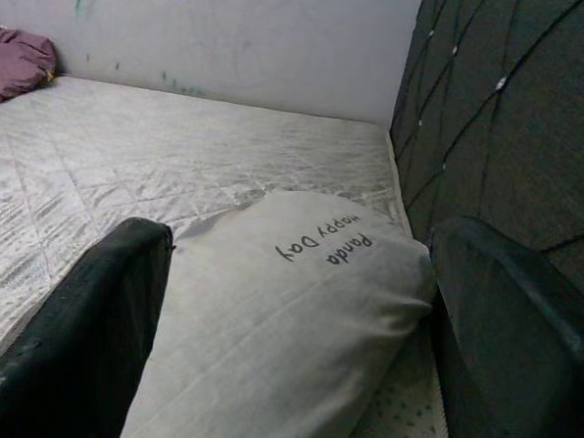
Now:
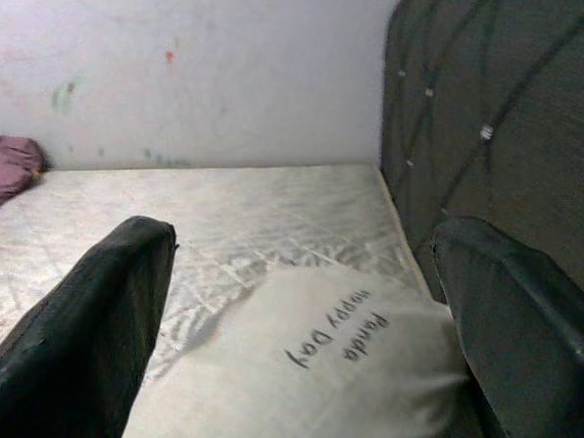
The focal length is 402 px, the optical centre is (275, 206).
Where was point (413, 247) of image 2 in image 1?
[407, 201]
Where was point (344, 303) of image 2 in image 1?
[335, 221]
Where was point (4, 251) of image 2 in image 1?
[13, 139]
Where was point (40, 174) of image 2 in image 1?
[54, 78]
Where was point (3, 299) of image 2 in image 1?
[10, 179]
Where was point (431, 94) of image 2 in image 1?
[455, 51]
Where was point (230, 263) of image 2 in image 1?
[231, 186]
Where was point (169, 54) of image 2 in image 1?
out of view
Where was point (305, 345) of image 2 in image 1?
[293, 244]
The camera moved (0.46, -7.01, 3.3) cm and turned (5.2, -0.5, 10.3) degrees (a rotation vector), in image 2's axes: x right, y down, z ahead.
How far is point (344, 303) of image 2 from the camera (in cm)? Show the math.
Match in image 1: (335, 221)
Lens distortion: small
Without the rotation = (335, 221) rotated by (-5.2, 0.5, -10.3) degrees = (344, 246)
Shift in y = 246 - 303 = -57 px
Pixels from centre = 246 - 206 = 40 px
Depth = (focal length * move down - pixels from centre * move ahead) / shift = (402 * (-7.01) - 40 * 3.3) / (-57) = (-2818.02 - 132) / (-57) = -2950.02 / (-57) = 51.8 cm
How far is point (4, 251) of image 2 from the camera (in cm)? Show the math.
Match in image 1: (13, 139)
Lens distortion: small
Without the rotation = (13, 139) rotated by (-5.2, 0.5, -10.3) degrees = (15, 223)
Shift in y = 223 - 251 = -28 px
Pixels from centre = 223 - 206 = 17 px
Depth = (focal length * move down - pixels from centre * move ahead) / shift = (402 * (-7.01) - 17 * 3.3) / (-28) = (-2818.02 - 56.1) / (-28) = -2874.12 / (-28) = 102.6 cm
